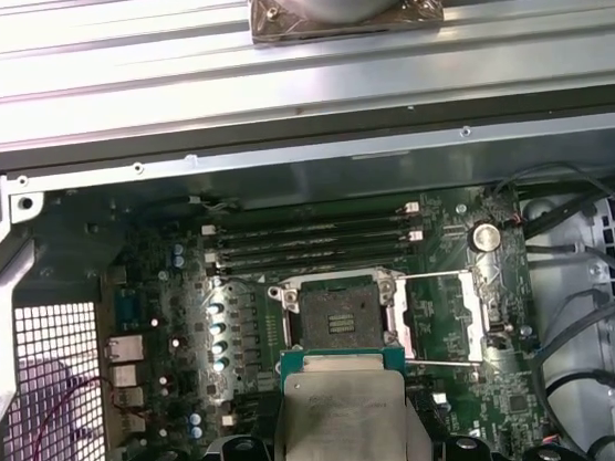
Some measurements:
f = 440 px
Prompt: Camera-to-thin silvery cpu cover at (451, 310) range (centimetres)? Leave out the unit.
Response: 31.9

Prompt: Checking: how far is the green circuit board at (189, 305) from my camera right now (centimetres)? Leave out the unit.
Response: 32.8

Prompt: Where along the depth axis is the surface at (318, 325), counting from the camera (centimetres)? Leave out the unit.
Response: 31.9

